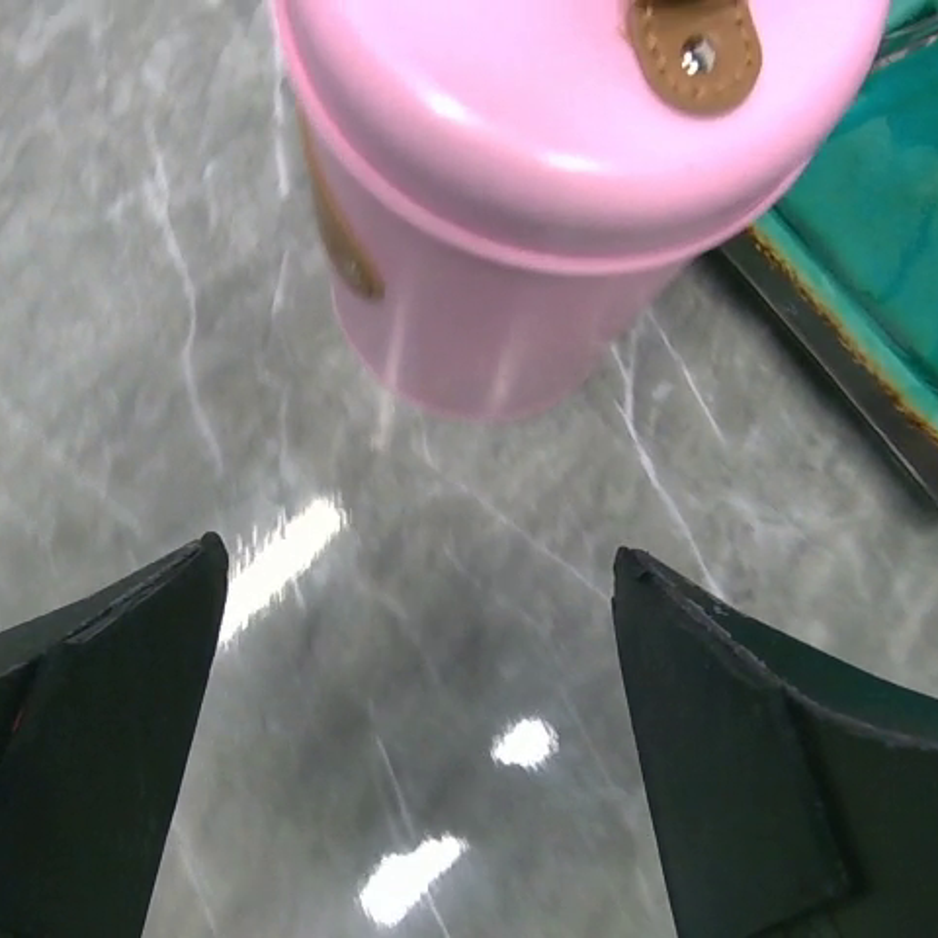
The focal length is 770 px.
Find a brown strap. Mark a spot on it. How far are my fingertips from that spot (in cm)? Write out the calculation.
Where the fingertips would meet: pixel (418, 565), depth: about 14.9 cm
Brown strap: pixel (700, 57), depth: about 11.7 cm
Forward = object depth - fingertip depth = 11.7 - 14.9 = -3.2 cm
Right of the fingertips: about 4.5 cm
Down from the fingertips: about -8.2 cm
Total distance = sqrt(forward^2 + right^2 + down^2) = sqrt((-3.2)^2 + 4.5^2 + (-8.2)^2) = 9.9 cm
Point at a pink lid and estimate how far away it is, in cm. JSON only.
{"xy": [505, 122], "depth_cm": 11.6}
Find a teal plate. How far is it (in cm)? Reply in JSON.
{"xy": [917, 255], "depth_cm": 28.8}
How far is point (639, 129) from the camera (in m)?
0.117
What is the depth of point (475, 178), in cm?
12.2
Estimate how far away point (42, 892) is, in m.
0.085
